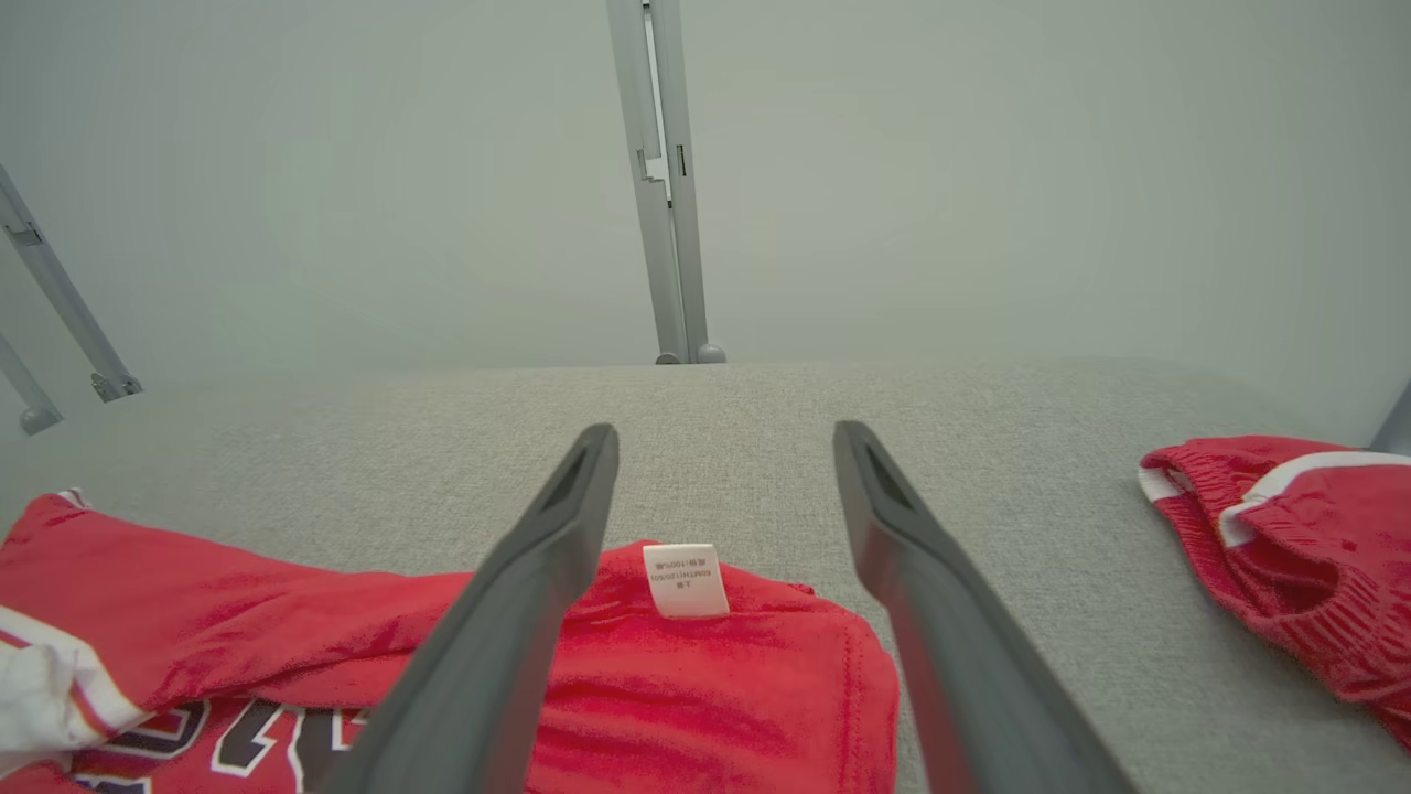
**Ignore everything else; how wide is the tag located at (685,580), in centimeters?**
Something like 2.7 centimeters.

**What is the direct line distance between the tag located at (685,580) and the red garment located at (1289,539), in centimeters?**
22.7 centimeters

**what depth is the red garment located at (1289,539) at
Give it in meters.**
Around 0.194 meters.

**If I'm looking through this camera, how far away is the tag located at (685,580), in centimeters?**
It's roughly 19.5 centimeters from the lens.

